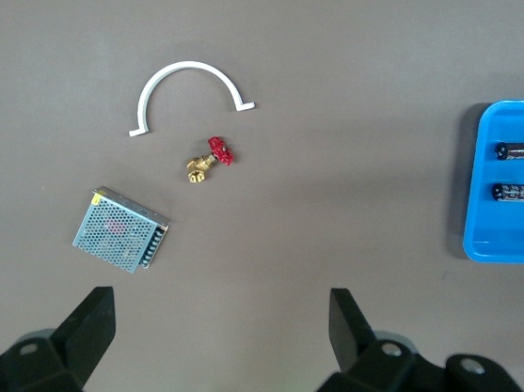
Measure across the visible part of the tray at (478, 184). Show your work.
True size ≈ 26.4 cm
Opposite edges: (502, 101), (502, 262)
Apparent size = 262 - 101 = 161 px
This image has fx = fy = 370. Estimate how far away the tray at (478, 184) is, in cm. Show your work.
Depth = focal length · true size / apparent size = 370 · 26.4 / 161 = 60.7 cm
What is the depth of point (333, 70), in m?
0.57
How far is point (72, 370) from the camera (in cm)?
11.5
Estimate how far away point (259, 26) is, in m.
0.56
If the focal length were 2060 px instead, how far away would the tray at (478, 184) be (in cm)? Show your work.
Depth = focal length · true size / apparent size = 2060 · 26.4 / 161 = 337.8 cm
